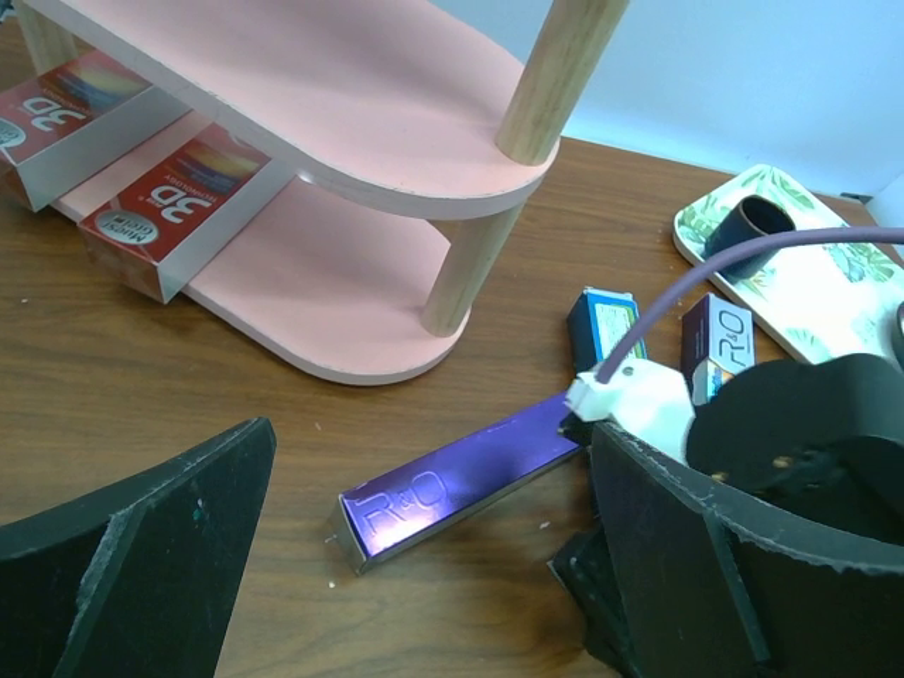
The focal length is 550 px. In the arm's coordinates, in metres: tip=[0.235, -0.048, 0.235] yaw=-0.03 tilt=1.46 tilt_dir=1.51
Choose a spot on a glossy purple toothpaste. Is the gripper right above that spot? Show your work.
Glossy purple toothpaste: pixel (441, 488)
Where the gripper would land: (336, 598)
Offset right in the picture: about 0.051 m
Offset up in the picture: about 0.057 m
Picture right, in the arm's axes = (cos(yaw), sin(yaw)) = (cos(-0.03), sin(-0.03)) = (1.000, -0.030)
Picture up, in the arm's axes = (-sin(yaw), cos(yaw)) = (0.030, 1.000)
Move = offset right * picture right + offset up * picture up = 0.051 * (1.000, -0.030) + 0.057 * (0.030, 1.000) = (0.053, 0.055) m
New position = tip + move = (0.235, -0.048) + (0.053, 0.055) = (0.288, 0.007) m
Length of the move = sqrt(0.053^2 + 0.055^2) = 0.076 m
Lined up (within 0.02 m)? 0.076 >= 0.02, so no
